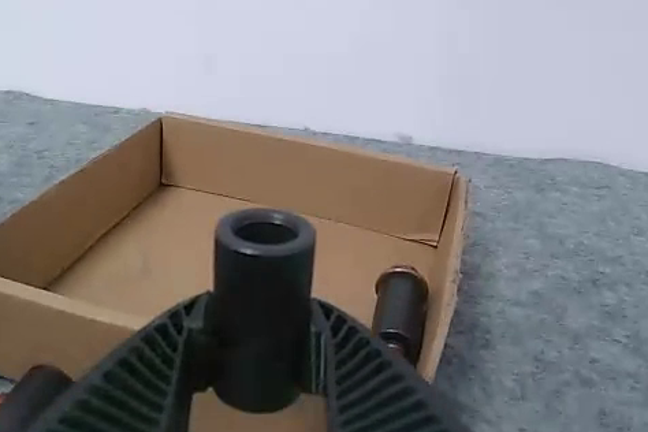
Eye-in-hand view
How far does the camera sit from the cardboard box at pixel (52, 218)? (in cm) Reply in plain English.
The camera sees the cardboard box at pixel (52, 218) at a depth of 24.2 cm.
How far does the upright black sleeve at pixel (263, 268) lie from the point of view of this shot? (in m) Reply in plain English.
The distance from the camera to the upright black sleeve at pixel (263, 268) is 0.103 m.
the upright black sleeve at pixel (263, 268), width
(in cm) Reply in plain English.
The real width of the upright black sleeve at pixel (263, 268) is roughly 1.9 cm.
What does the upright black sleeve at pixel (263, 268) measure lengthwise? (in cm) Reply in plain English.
In real life, the upright black sleeve at pixel (263, 268) is about 3.8 cm long.
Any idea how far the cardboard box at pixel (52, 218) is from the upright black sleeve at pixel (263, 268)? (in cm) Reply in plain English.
distance from the cardboard box at pixel (52, 218) to the upright black sleeve at pixel (263, 268) is roughly 16.6 cm
